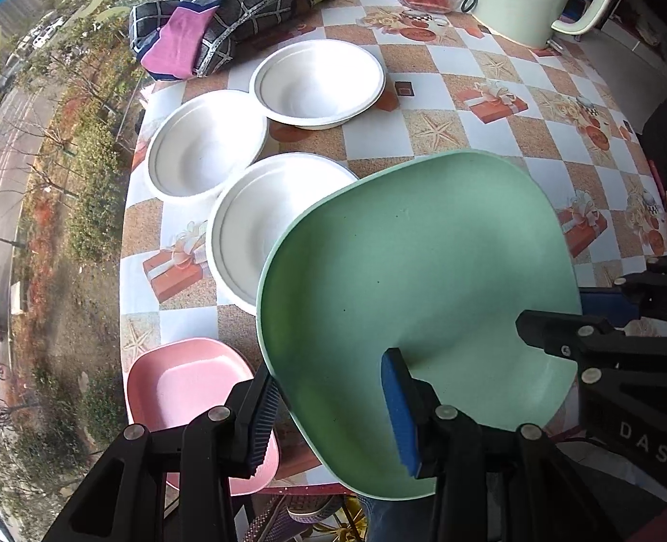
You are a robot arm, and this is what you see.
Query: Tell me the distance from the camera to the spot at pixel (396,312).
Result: 114 millimetres
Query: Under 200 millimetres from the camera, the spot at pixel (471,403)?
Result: yes
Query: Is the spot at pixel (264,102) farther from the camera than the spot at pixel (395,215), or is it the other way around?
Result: the spot at pixel (264,102)
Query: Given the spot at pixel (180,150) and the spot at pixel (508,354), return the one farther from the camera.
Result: the spot at pixel (180,150)
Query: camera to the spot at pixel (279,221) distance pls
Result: 250 millimetres
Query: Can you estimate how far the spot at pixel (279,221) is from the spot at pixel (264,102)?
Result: 123 millimetres
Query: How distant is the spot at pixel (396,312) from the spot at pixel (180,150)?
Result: 288 millimetres
